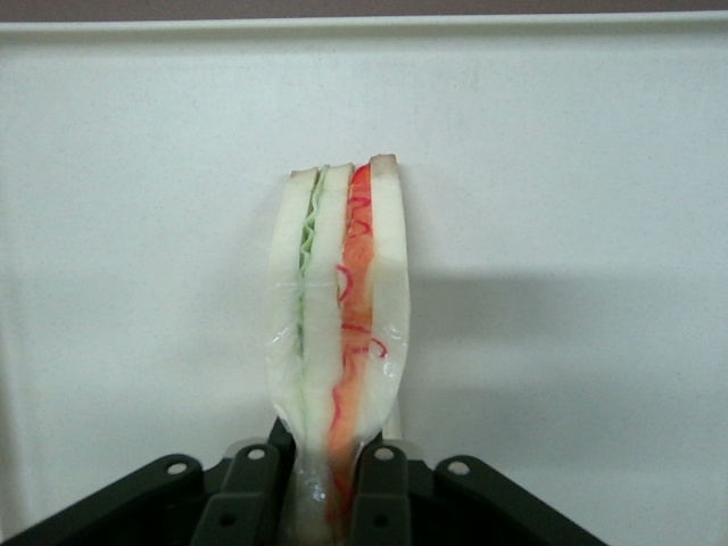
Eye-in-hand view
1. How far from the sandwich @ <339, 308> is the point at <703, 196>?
Around 17.2 centimetres
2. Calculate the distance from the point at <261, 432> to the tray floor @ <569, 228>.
Around 17.4 centimetres
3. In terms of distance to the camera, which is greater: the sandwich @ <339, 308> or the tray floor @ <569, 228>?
The tray floor
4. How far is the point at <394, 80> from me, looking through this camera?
Around 18.8 centimetres
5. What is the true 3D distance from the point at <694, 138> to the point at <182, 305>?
Around 23.9 centimetres
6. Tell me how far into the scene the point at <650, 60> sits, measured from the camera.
Around 18.4 centimetres
